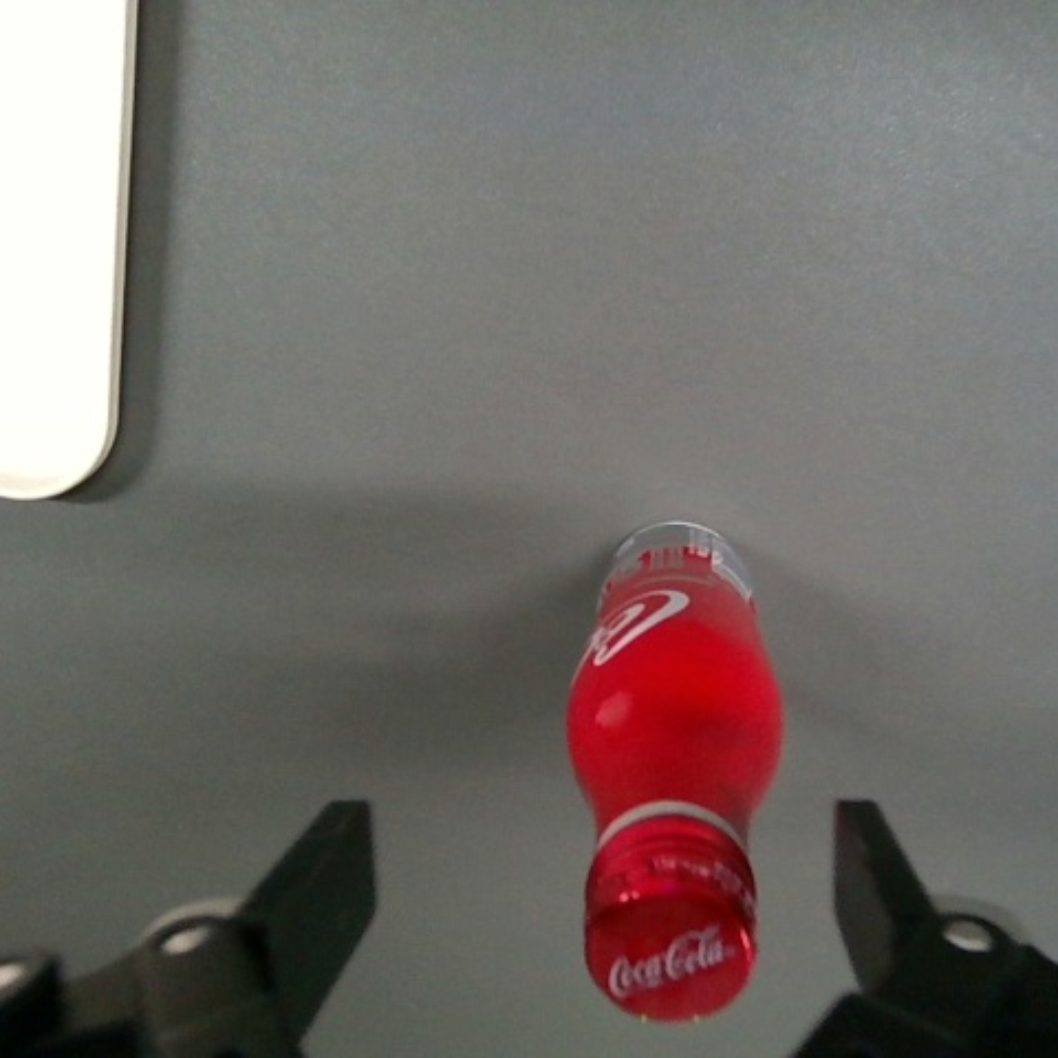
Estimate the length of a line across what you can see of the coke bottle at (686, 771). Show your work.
Actual size ≈ 4.1 cm
Opposite edges: (576, 771), (774, 771)
Apparent size = 774 − 576 = 198 px
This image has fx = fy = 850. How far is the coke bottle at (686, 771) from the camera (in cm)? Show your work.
Distance = focal length × actual size / apparent size = 850 × 4.1 / 198 = 17.6 cm
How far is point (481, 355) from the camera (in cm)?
28.4
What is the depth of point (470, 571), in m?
0.300
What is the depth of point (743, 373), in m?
0.283
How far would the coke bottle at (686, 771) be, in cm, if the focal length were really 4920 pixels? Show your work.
Distance = focal length × actual size / apparent size = 4920 × 4.1 / 198 = 101.9 cm
